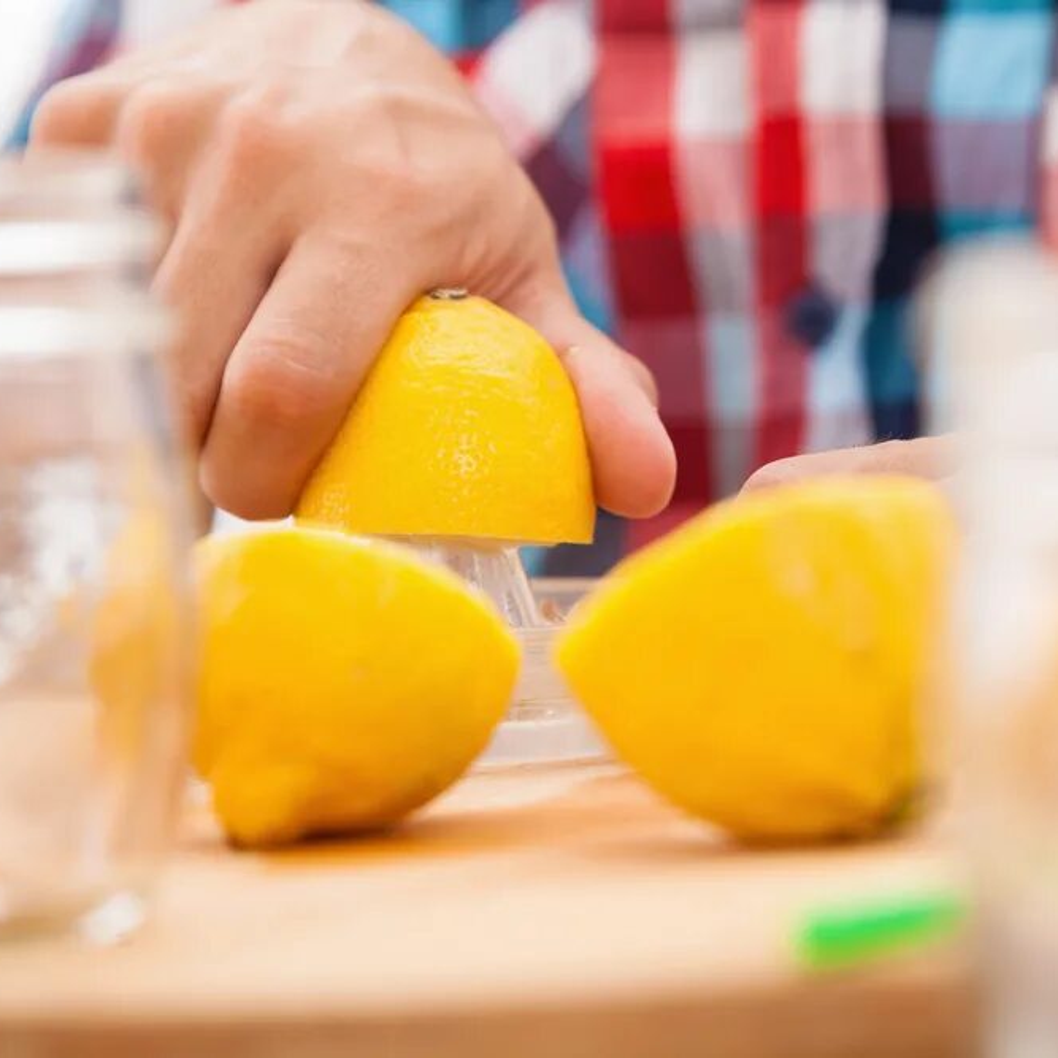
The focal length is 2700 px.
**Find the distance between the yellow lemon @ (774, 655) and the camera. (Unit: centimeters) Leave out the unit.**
41.9

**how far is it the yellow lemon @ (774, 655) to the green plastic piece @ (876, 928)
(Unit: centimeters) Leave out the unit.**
7.0

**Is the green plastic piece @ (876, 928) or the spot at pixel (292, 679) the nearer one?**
green plastic piece @ (876, 928)

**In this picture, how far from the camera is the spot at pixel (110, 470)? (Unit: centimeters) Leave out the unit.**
39.6

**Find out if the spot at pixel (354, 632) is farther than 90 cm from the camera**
No

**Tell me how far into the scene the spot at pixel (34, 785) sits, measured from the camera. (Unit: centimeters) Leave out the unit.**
39.4

